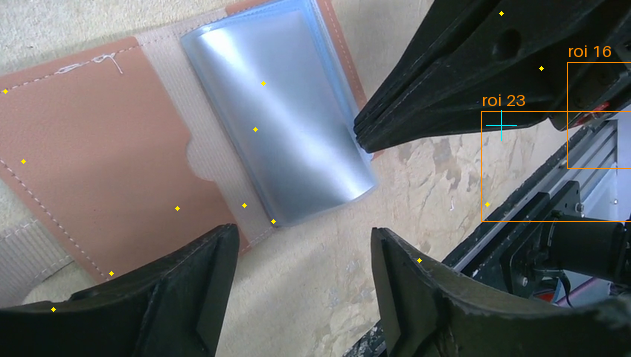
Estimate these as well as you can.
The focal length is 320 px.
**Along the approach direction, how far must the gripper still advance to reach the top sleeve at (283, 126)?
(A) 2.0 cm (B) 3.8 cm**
(B) 3.8 cm

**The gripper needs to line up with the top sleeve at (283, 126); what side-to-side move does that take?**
Left 1.0 cm

